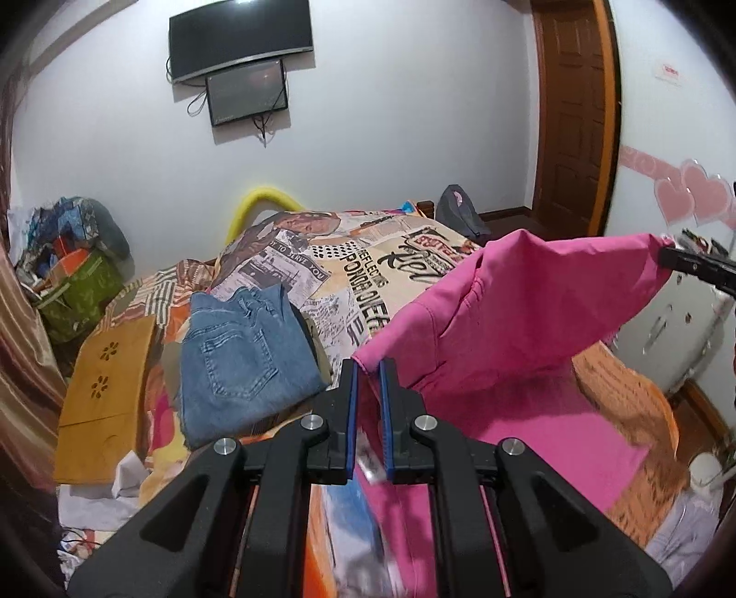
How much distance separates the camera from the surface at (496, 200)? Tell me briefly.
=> The surface at (496, 200) lies at roughly 205 centimeters from the camera.
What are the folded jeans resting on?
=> A bed with patterned covers
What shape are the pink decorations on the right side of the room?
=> They are heart-shaped.
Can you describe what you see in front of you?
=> I see a bedroom where my gripper is at a bright pink garment, which is stretched up toward another dark gripper at the right. Folded jeans and a wooden panel lie nearby on a bed with patterned covers. Behind them are a white wall with two dark screens and a brown door.
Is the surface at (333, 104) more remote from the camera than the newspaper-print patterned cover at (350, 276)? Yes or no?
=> yes
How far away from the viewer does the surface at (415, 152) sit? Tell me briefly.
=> Relative to the camera, the surface at (415, 152) sits at a depth of 160 centimeters.
